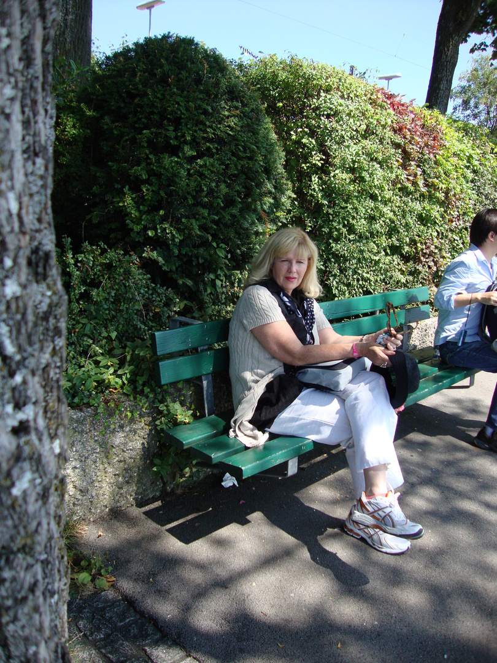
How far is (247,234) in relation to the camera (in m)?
3.58

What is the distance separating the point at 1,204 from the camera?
3.70 ft

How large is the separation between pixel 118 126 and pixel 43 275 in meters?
2.37

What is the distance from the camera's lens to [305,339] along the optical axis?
3.14m

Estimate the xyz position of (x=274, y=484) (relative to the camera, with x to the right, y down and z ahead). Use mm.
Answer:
(164, 962, 3238)

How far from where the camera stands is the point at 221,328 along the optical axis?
122 inches

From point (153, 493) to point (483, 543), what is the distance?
182 cm

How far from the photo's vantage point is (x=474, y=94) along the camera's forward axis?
39.2m

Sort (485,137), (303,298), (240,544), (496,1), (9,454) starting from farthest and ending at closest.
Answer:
(496,1) > (485,137) > (303,298) > (240,544) > (9,454)

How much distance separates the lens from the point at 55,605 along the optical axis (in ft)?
4.57

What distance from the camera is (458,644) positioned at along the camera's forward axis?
2.07 metres

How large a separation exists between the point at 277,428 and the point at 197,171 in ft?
5.52

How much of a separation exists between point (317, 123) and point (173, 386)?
9.78 feet

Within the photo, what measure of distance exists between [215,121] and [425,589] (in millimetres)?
2908

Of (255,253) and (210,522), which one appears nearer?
(210,522)

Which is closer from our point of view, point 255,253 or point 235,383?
point 235,383

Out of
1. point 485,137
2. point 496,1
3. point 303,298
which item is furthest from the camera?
point 496,1

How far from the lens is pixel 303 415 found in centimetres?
280

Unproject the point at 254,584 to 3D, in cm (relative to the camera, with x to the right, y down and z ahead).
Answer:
(3, 117, 238)

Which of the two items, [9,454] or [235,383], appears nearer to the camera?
[9,454]

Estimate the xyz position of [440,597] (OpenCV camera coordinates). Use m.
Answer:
(0.87, 1.20, 2.32)

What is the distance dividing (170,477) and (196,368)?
2.22 feet

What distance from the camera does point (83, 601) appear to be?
2223mm
